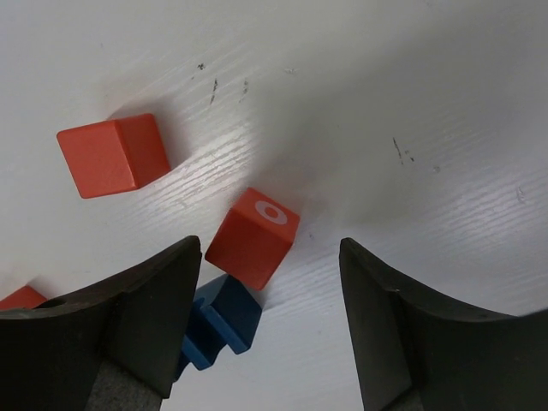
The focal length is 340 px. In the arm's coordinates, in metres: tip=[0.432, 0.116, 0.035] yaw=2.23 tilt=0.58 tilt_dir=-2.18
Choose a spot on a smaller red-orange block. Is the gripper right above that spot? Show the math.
Smaller red-orange block: at (26, 297)
Where the gripper would land: (268, 246)
Offset right in the picture ≈ -0.155 m
Offset up in the picture ≈ -0.053 m
Picture right, in the arm's axes = (cos(yaw), sin(yaw)) = (cos(2.23), sin(2.23)) = (-0.612, 0.790)
Picture up, in the arm's axes = (-sin(yaw), cos(yaw)) = (-0.790, -0.612)
Move = offset right × picture right + offset up × picture up = -0.155 × (-0.612, 0.790) + (-0.053) × (-0.790, -0.612) = (0.137, -0.090) m
New position = tip + move = (0.432, 0.116) + (0.137, -0.090) = (0.569, 0.026) m
Distance to move = √(0.137² + (-0.090)²) = 0.164 m
Lined up (within 0.02 m)? 0.164 ≥ 0.02, so no
